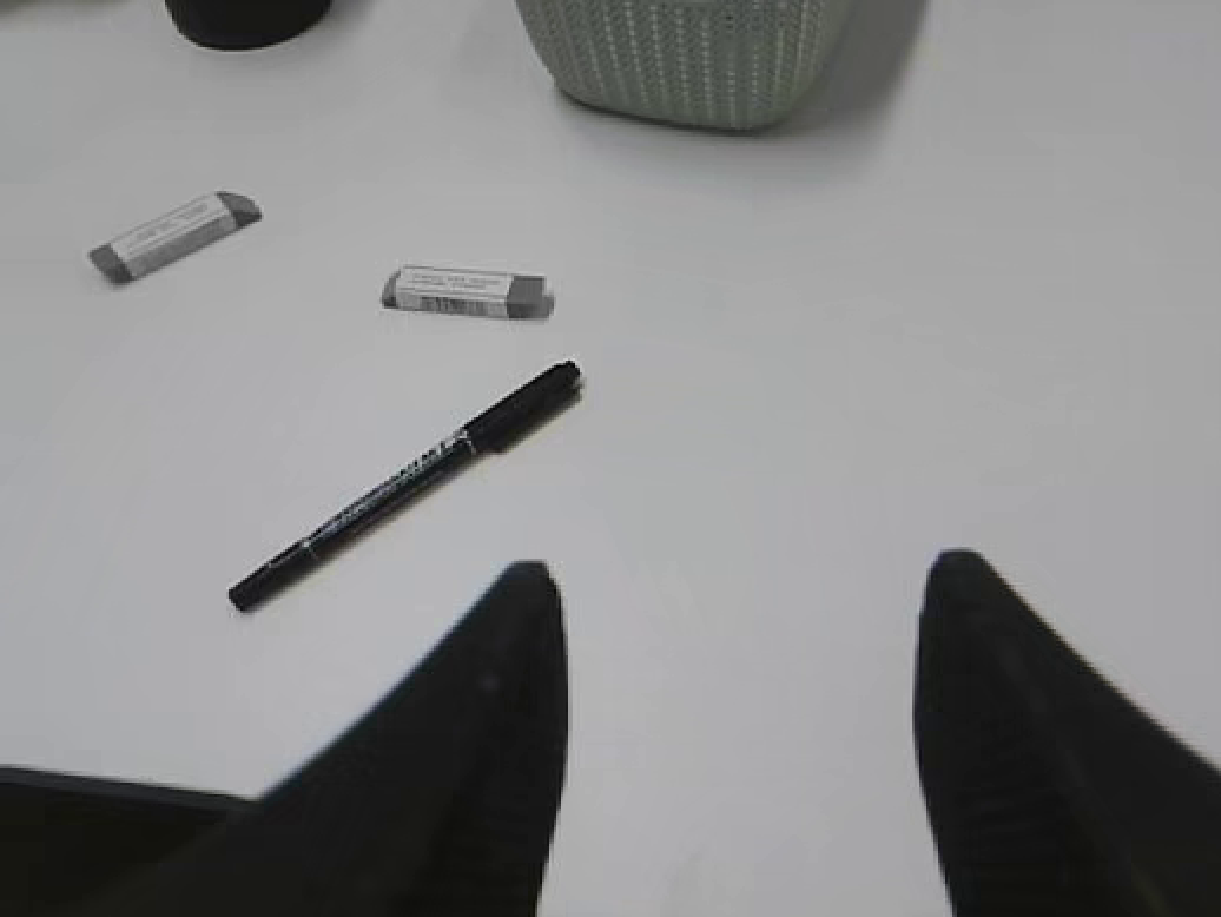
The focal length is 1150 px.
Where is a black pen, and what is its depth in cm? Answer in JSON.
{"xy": [543, 399], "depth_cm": 41.5}
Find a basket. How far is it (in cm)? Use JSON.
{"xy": [590, 12], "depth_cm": 46.9}
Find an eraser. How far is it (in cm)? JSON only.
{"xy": [213, 218], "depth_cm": 46.8}
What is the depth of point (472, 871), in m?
0.08
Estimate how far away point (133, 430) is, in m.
0.42
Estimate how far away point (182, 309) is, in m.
0.45
